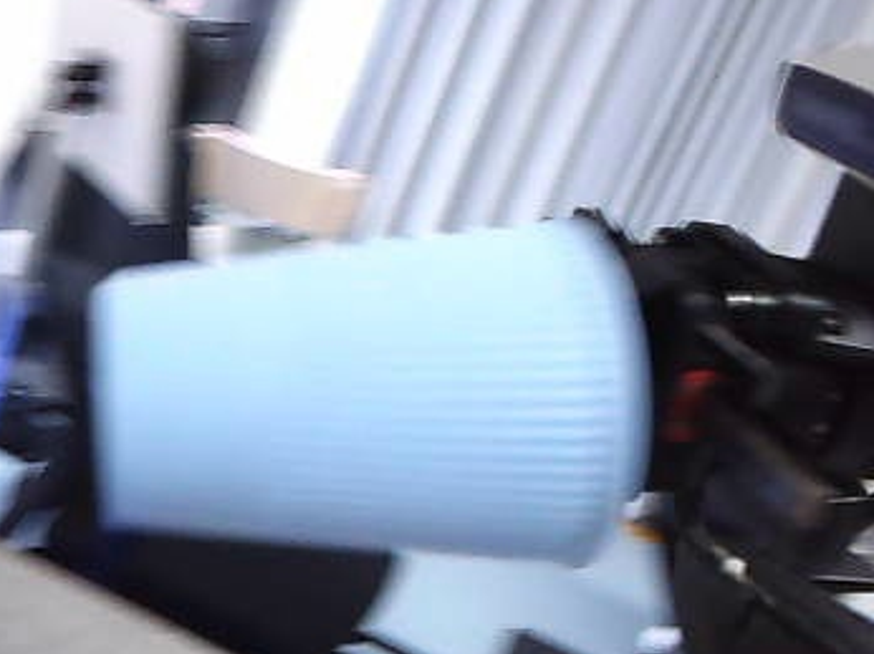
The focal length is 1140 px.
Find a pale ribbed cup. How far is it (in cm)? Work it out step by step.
Location: (438, 392)
Edges: (359, 246), (382, 546)
Apparent size = sqrt((382 - 359)^2 + (546 - 246)^2) = 301 px
Real size ≈ 7.3 cm
Depth = focal length * real size / apparent size = 1140 * 7.3 / 301 = 27.6 cm
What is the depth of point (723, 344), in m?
0.269
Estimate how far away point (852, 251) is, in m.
0.304
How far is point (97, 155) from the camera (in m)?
1.251
